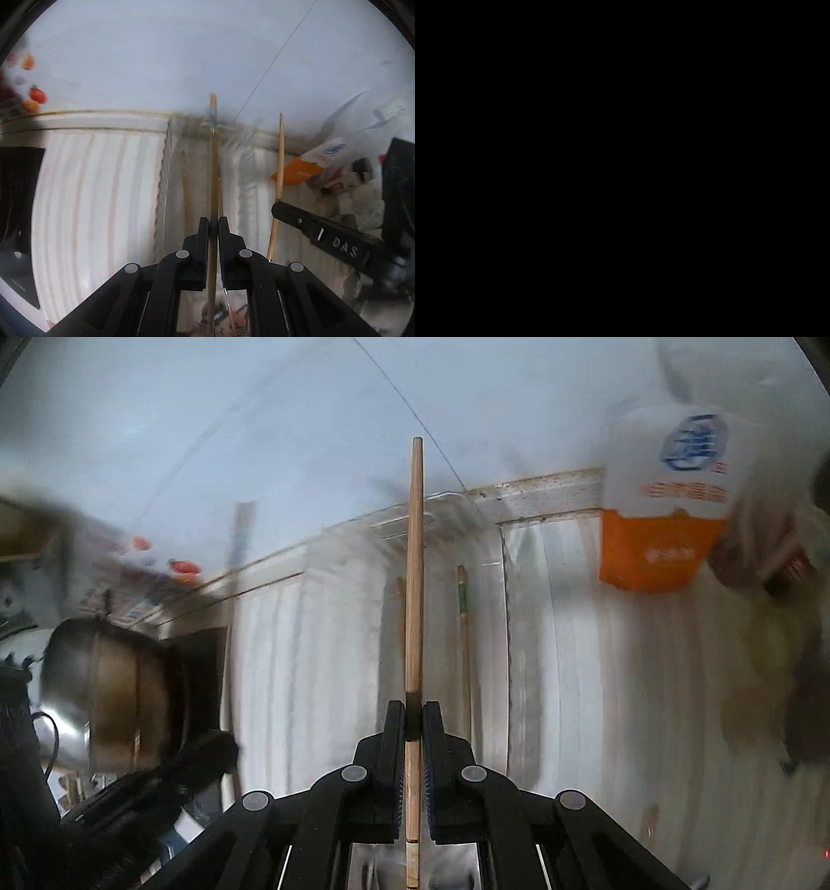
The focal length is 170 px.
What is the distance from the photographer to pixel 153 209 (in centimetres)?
26.8

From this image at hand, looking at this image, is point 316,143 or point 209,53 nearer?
point 209,53

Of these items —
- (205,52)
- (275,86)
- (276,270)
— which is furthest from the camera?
(275,86)

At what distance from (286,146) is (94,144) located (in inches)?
17.02

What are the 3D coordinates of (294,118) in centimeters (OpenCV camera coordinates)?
(16.5, -9.8, 26.9)

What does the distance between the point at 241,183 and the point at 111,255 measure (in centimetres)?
28.8

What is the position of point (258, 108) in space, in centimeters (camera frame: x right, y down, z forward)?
(8.8, -10.5, 26.2)

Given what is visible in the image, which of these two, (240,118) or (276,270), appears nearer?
(276,270)

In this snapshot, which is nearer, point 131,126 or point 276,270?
point 276,270

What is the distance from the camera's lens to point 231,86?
223 millimetres

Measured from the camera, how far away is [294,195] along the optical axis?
353 millimetres

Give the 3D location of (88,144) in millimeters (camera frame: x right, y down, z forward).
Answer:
(-249, -54, 274)

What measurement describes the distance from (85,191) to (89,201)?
2.1cm

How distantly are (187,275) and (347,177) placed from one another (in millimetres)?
372

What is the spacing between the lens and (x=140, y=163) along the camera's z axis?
0.29 metres

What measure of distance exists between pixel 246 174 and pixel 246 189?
1.29 inches

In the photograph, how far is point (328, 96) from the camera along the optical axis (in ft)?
0.65

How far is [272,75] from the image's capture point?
19.1 centimetres

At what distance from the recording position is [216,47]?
0.16m

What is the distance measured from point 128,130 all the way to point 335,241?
14.50 inches

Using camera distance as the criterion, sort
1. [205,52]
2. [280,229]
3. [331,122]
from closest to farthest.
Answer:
[205,52], [331,122], [280,229]

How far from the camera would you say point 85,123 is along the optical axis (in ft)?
0.88

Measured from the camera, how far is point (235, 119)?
0.29 m
